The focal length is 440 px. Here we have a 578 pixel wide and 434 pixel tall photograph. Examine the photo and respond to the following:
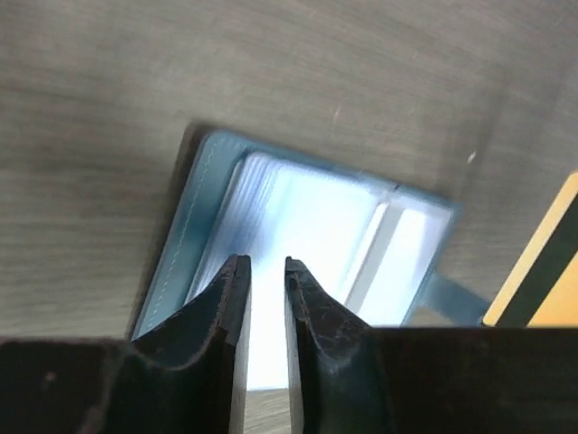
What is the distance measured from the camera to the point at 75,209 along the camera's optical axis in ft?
0.418

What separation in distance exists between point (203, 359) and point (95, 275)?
0.308ft

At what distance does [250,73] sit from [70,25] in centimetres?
5.5

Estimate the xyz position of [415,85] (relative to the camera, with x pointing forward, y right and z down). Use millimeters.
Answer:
(189, 54, -57)

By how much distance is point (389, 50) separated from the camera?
173 mm

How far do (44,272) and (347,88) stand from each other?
0.123m

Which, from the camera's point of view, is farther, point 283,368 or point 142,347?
point 283,368

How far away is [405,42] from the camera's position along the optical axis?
177mm

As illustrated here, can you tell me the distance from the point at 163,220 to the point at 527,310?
161mm

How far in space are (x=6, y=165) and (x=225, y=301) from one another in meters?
0.070

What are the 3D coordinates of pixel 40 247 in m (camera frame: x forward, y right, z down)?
(0.126, -0.073, 0.009)

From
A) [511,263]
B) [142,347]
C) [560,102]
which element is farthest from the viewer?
[511,263]

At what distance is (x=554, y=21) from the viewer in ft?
0.751

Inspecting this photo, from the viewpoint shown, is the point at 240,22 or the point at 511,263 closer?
the point at 240,22

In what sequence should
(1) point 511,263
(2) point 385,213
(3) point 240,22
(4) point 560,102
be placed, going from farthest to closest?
(1) point 511,263
(4) point 560,102
(2) point 385,213
(3) point 240,22

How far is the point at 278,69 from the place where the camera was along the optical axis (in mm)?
148

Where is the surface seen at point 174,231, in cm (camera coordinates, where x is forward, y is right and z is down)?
(14.5, -3.8, 0.5)

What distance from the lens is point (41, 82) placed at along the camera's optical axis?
0.110 metres

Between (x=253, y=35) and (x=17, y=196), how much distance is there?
0.085m

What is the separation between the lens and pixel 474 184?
245 millimetres

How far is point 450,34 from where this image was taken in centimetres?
18.9

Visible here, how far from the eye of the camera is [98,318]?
0.478 ft

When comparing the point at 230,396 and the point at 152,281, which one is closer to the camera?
the point at 230,396
